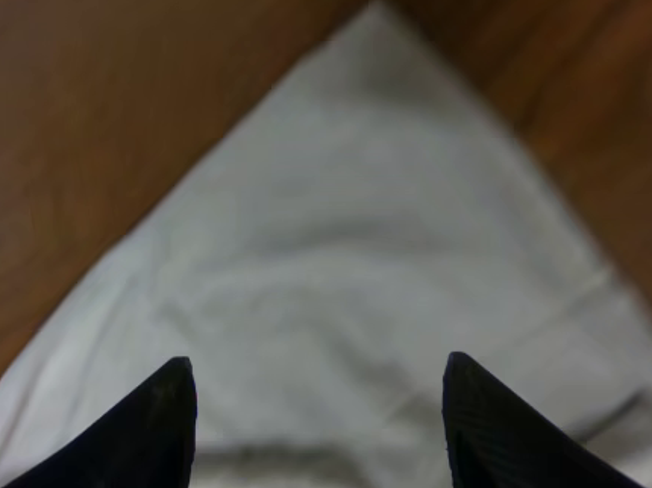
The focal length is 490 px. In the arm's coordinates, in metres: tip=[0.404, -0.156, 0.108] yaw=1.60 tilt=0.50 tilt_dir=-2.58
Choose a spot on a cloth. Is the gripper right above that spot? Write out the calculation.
Cloth: pixel (361, 246)
Spot straight below the gripper: (390, 297)
Offset right in the image ≈ -0.012 m
Offset up in the image ≈ 0.021 m
Image right, in the arm's axes = (cos(yaw), sin(yaw)) = (cos(1.60), sin(1.60)) = (-0.029, 1.000)
Image up, in the arm's axes = (-sin(yaw), cos(yaw)) = (-1.000, -0.029)
Move = offset right · image right + offset up · image up = -0.012 · (-0.029, 1.000) + 0.021 · (-1.000, -0.029) = (-0.021, -0.013) m
Goal = tip + move = (0.404, -0.156) + (-0.021, -0.013) = (0.383, -0.169) m
Length of the move = √((-0.021)² + (-0.013)²) = 0.025 m
Lined up (within 0.02 m)? 0.025 ≥ 0.02, so no
